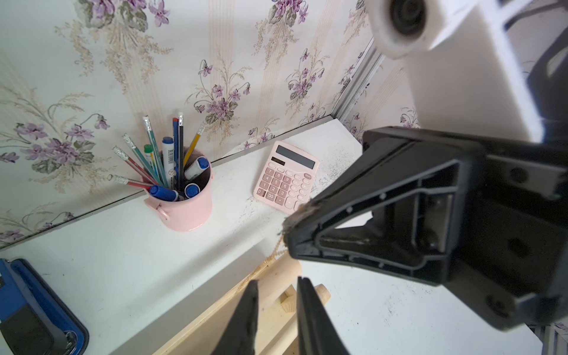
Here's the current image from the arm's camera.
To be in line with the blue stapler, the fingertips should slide 25.0 cm to the left.
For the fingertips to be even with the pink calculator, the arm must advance 32.1 cm.
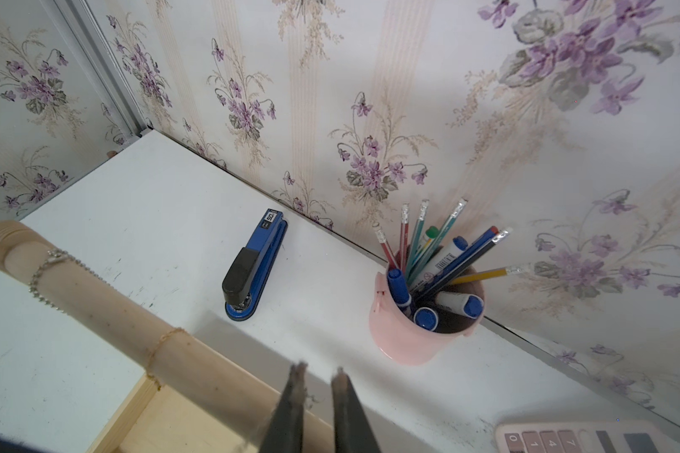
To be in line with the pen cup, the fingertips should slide 9.3 cm to the right.
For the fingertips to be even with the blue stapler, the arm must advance 22.0 cm.
